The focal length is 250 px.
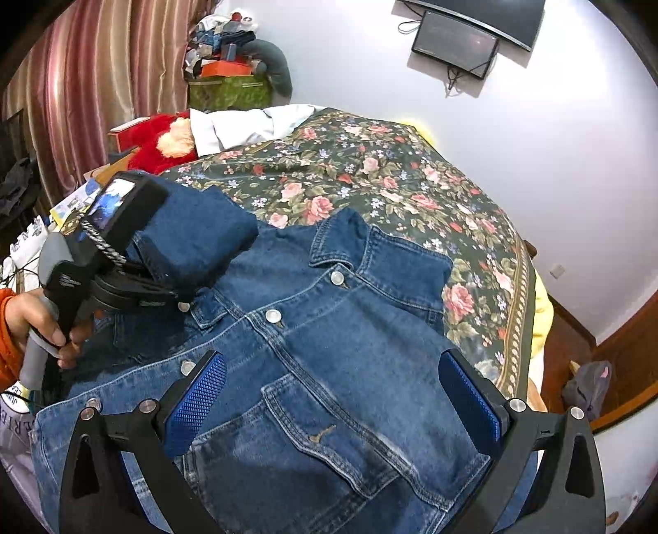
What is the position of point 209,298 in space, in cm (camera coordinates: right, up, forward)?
(-14.7, -2.7, 27.9)

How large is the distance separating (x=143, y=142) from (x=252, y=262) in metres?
0.50

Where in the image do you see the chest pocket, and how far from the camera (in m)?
[329,431], 0.176 m

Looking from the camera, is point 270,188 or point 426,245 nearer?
point 426,245

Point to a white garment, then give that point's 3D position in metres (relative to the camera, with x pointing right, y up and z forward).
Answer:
(247, 123), at (-0.235, 0.427, 0.582)

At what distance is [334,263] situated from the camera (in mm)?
322

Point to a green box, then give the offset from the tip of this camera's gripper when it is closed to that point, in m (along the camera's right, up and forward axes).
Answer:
[230, 93], offset (-0.594, 1.118, 0.975)

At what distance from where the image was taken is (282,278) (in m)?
0.31

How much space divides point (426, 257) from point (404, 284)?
0.154ft

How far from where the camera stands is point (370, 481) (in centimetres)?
14.4

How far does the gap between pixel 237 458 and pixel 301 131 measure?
68.0cm

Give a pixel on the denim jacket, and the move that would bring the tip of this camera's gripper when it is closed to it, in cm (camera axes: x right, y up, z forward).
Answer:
(329, 349), offset (-0.3, -3.5, 10.9)

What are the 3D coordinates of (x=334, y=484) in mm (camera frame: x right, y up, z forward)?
(2, -152, 138)

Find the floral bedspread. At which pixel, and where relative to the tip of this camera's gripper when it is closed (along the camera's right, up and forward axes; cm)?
(391,181), offset (14.6, 27.2, 45.1)

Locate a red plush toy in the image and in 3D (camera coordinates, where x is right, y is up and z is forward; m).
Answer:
(161, 140), at (-0.420, 0.336, 0.447)

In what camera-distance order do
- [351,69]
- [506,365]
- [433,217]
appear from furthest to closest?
1. [351,69]
2. [433,217]
3. [506,365]

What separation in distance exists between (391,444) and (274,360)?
129 mm

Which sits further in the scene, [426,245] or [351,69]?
[351,69]

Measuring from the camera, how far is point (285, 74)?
1199mm

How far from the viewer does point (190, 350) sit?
20.7cm

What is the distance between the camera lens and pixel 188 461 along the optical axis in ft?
0.41

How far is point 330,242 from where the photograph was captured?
0.33 metres

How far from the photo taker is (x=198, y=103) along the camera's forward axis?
1182mm
